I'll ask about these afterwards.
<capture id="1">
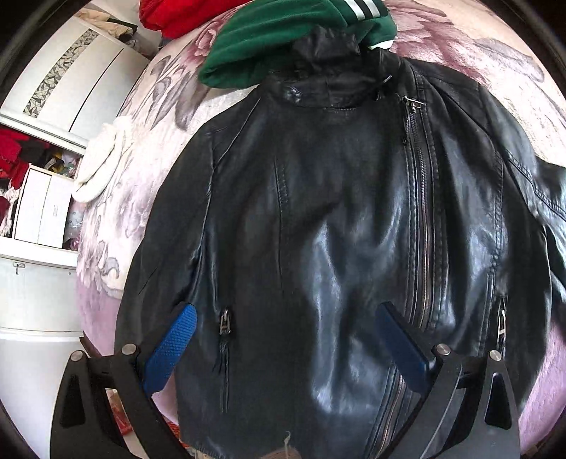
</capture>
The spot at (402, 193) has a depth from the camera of 17 cm.
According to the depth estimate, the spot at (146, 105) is 48 cm from the camera.
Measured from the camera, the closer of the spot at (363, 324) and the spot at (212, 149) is the spot at (363, 324).
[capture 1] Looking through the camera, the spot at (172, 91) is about 41 cm away.
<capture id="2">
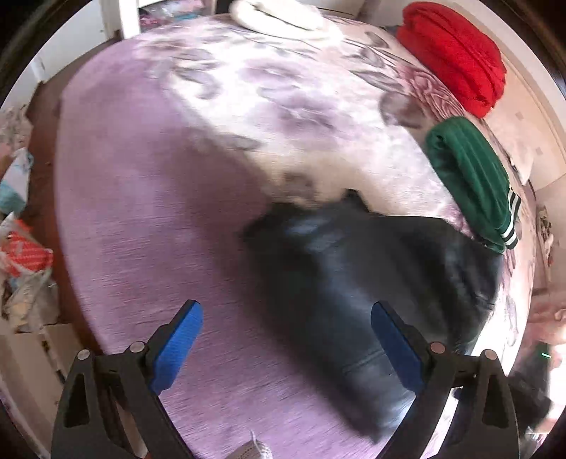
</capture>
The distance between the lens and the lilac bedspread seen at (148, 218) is 21 cm.
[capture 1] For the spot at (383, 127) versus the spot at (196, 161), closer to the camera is the spot at (383, 127).
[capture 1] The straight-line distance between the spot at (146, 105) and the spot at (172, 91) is 16 cm.
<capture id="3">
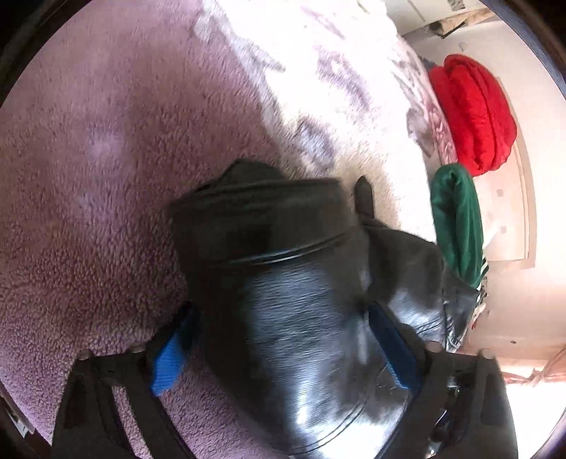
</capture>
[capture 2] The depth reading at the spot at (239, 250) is 23 cm.
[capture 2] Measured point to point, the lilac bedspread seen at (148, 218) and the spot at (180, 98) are 21 cm apart.
